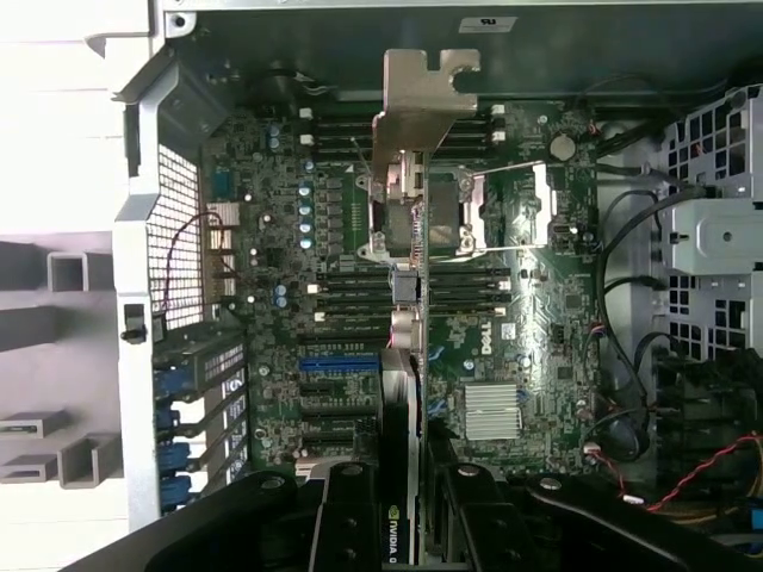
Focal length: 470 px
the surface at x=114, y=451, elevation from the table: 2.1 cm
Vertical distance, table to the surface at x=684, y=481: 9.4 cm
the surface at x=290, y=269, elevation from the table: 1.7 cm
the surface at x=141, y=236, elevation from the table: 16.7 cm
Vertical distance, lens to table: 39.2 cm
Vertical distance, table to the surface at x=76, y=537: 0.0 cm
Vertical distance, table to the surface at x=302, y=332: 1.6 cm
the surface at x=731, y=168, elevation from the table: 7.4 cm
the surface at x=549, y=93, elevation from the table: 2.1 cm
